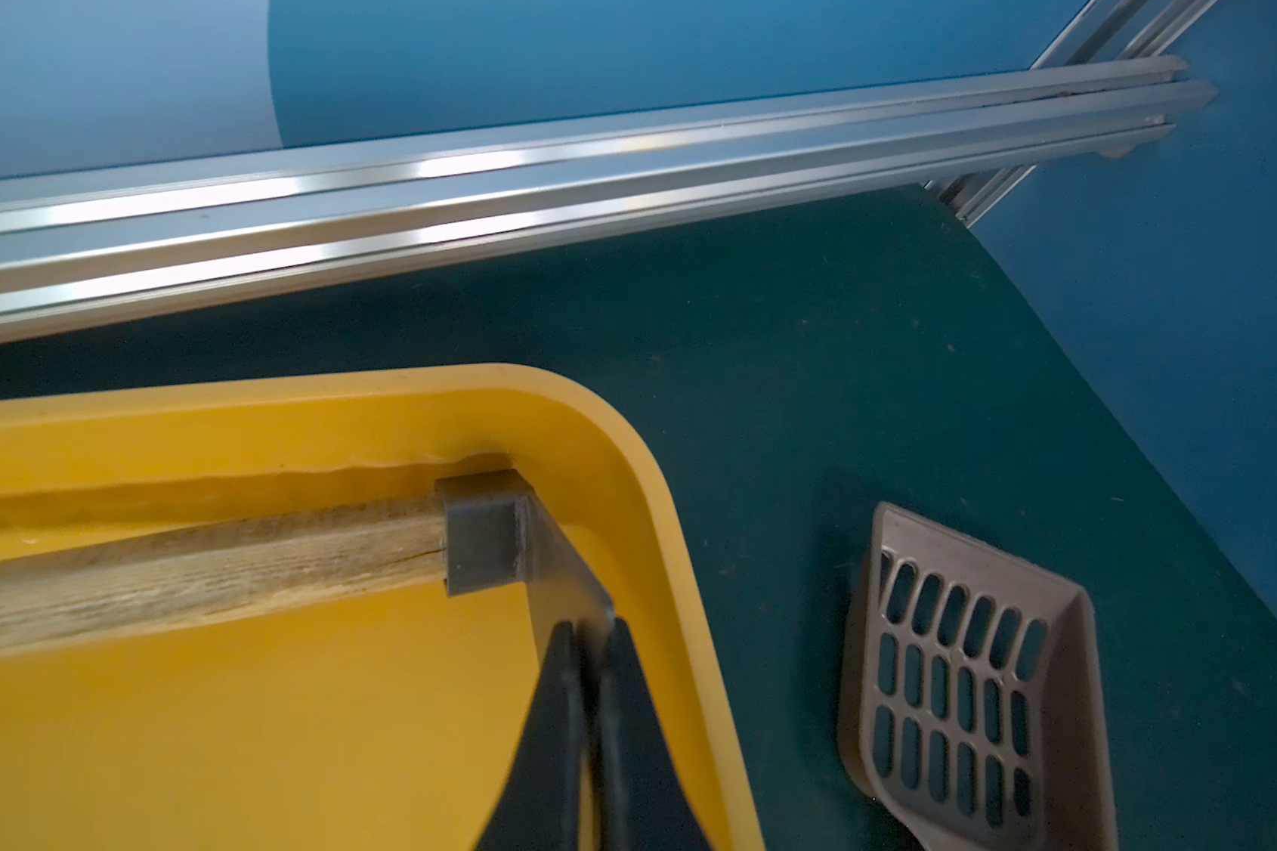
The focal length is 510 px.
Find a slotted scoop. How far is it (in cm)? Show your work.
Pixel: (969, 723)
Opposite edges: (842, 677), (1099, 677)
Span in pixels = 1099 − 842 = 257 px
Real span ≈ 10.0 cm
Distance = focal length × real span ÷ span in pixels = 510 × 10.0 ÷ 257 = 19.8 cm
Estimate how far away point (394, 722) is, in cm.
16.9
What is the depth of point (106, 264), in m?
0.16
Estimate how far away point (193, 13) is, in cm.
17.5
